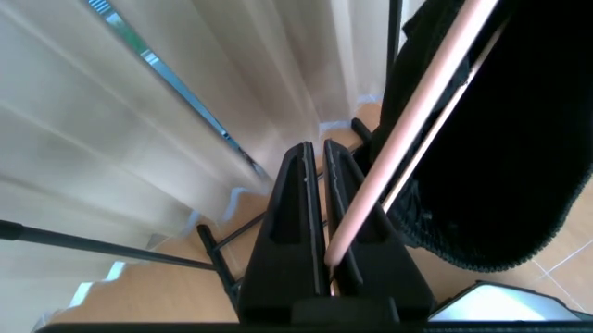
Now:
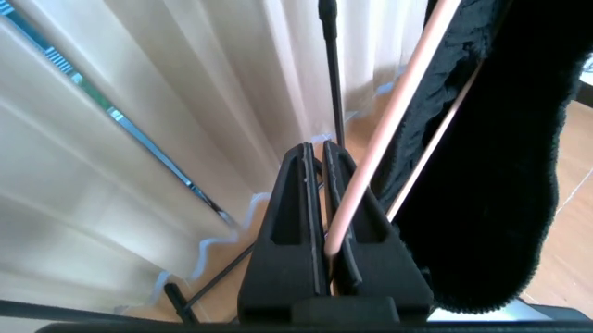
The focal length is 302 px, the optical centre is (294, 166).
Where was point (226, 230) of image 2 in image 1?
[258, 182]
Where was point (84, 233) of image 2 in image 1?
[122, 171]
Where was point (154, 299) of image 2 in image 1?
[186, 232]
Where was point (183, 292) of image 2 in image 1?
[214, 234]
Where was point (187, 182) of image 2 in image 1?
[222, 132]
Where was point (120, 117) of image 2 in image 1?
[155, 60]
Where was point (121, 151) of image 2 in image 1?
[157, 95]
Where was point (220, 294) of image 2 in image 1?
[246, 242]
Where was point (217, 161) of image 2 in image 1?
[253, 112]
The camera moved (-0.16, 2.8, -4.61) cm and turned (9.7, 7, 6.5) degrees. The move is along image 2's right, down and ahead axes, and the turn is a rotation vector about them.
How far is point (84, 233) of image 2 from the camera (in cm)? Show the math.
Same point in image 1: (122, 171)
Lens distortion: small
With the camera's turn undone = (122, 171) rotated by (-9.7, -7, -6.5) degrees = (69, 249)
Parallax in y = 249 - 233 = 16 px
Pixels from centre = 249 - 166 = 83 px
Depth = (focal length × move down - pixels from centre × move ahead) / parallax = (302 × 2.8 - 83 × (-4.61)) / 16 = (845.6 - (-382.63)) / 16 = 1228.23 / 16 = 76.8 cm
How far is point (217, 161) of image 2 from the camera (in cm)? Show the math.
Same point in image 1: (253, 112)
Lens distortion: small
With the camera's turn undone = (253, 112) rotated by (-9.7, -7, -6.5) degrees = (212, 170)
Parallax in y = 170 - 161 = 9 px, too small to triangulate
Depth by eye ≈ 98.5 cm
